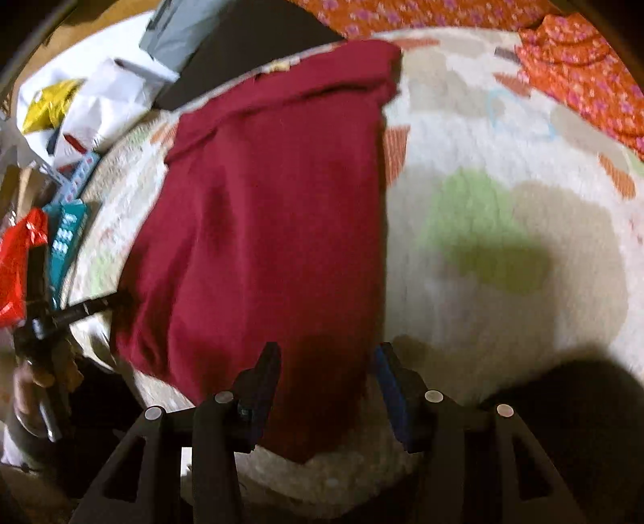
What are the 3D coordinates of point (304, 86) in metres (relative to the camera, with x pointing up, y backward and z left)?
(0.242, -0.229, 0.023)

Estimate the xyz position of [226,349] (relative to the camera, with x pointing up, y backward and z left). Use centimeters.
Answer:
(-4.2, -15.1, 6.4)

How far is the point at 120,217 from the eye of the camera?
1.169 feet

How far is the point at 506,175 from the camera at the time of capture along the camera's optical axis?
0.130m

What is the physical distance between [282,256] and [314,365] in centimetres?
7.1

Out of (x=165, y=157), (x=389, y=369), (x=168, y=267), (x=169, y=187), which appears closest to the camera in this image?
(x=389, y=369)

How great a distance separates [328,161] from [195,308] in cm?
15.4

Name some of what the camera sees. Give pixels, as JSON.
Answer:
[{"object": "red packet", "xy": [20, 258]}, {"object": "teal box", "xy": [65, 238]}, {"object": "black slab", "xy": [242, 53]}]

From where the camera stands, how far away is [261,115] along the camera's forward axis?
24.4cm

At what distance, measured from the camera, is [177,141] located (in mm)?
330

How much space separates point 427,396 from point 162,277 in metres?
0.226

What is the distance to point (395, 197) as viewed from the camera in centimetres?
15.6

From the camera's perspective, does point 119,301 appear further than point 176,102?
No

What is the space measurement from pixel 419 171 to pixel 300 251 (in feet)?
0.339

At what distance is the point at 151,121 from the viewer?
0.571 m

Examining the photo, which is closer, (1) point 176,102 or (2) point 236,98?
(2) point 236,98

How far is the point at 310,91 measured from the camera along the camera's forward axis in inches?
8.71

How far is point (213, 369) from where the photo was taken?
0.147m
